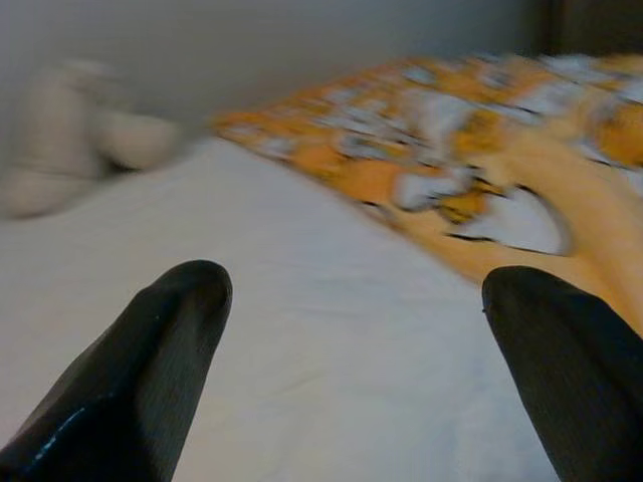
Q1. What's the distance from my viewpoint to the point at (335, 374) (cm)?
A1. about 38.2 centimetres

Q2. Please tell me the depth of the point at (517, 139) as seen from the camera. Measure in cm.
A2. about 58.2 centimetres

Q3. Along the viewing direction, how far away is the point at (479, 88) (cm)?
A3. about 94.6 centimetres

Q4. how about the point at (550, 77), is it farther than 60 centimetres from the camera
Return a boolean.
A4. true

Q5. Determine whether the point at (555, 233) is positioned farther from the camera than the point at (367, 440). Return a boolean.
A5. true

